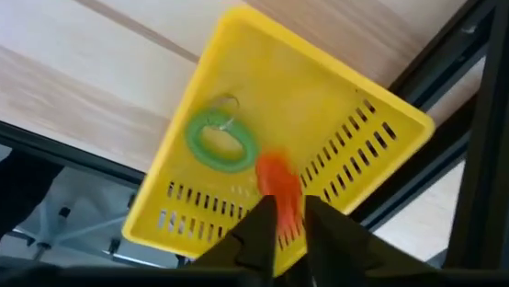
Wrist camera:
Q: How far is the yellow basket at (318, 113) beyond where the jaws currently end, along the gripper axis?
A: 3.7 in more.
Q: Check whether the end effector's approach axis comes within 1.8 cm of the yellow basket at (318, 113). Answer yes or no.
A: No.
